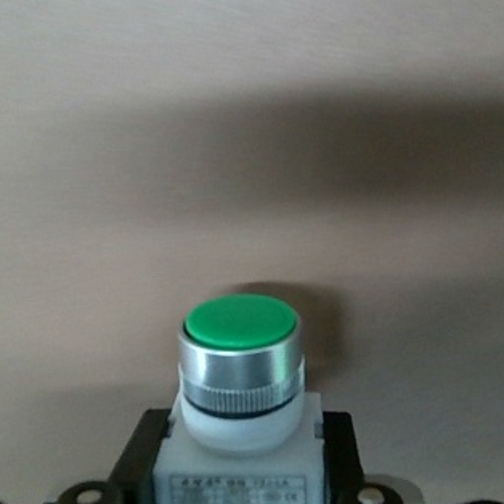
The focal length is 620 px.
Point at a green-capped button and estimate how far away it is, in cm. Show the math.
Location: (238, 321)
Opposite edges: (185, 322), (296, 322)
Apparent span = 296 - 185 = 111 px
Real span ≈ 2.4 cm
Distance from the camera = focal length × real span / apparent span = 620 × 2.4 / 111 = 13.4 cm
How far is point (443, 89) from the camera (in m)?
0.146
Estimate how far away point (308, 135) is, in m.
0.151
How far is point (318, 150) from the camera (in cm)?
15.2
